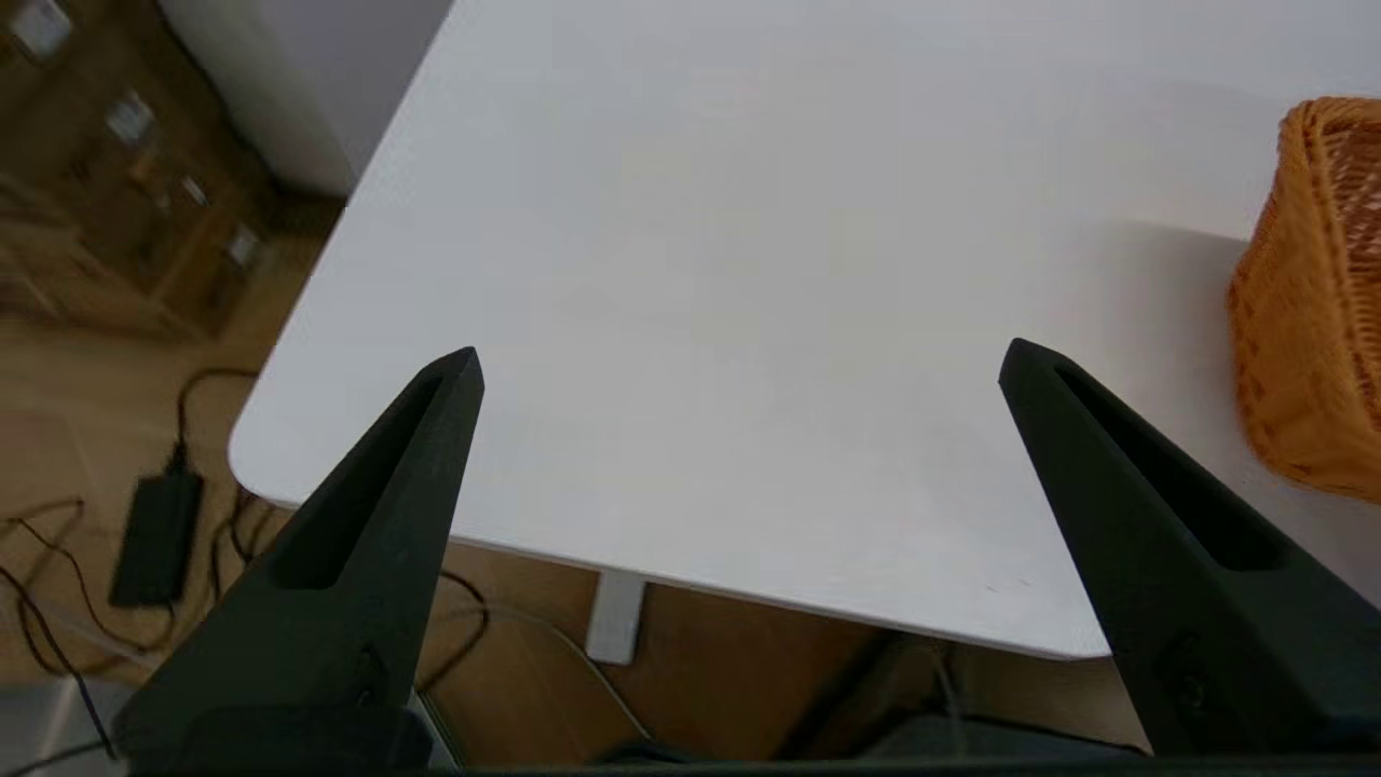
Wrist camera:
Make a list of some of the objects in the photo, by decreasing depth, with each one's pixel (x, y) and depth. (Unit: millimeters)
- cardboard box: [210, 280], 1090 mm
- black power adapter: [164, 509], 1018 mm
- cardboard box: [144, 230], 949 mm
- orange wicker basket: [1304, 295], 288 mm

